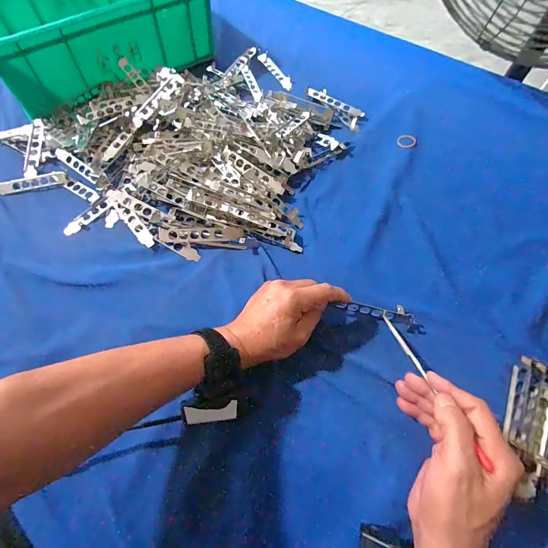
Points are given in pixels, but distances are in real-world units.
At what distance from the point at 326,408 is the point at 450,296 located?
216 millimetres

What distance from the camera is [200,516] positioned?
33.5 centimetres

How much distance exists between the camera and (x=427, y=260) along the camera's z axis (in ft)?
1.49

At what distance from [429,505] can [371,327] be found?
0.17 m

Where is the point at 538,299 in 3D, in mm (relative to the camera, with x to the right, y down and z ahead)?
(331, 29, 429)

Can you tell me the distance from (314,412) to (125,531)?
217 millimetres

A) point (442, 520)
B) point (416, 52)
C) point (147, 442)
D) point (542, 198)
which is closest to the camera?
point (442, 520)

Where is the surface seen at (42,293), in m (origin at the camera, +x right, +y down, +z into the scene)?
(-0.316, 0.025, 0.419)

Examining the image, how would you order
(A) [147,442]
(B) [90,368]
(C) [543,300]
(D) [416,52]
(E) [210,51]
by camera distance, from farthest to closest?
(D) [416,52]
(E) [210,51]
(C) [543,300]
(A) [147,442]
(B) [90,368]

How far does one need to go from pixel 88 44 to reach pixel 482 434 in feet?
2.48

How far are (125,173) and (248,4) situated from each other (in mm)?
659

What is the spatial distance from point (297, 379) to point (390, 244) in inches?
9.17

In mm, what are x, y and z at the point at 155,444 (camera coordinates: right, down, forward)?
(-128, 181, 352)

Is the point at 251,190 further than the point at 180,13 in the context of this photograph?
No

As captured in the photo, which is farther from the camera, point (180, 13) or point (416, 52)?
point (416, 52)

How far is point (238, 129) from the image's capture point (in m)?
0.51

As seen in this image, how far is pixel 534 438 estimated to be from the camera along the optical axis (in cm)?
35.8

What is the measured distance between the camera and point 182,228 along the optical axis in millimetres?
448

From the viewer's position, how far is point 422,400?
347 mm

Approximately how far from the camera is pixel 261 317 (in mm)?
346

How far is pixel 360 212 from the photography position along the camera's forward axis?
19.48 inches

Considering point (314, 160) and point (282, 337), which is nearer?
point (282, 337)

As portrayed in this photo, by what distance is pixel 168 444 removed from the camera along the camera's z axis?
351 mm
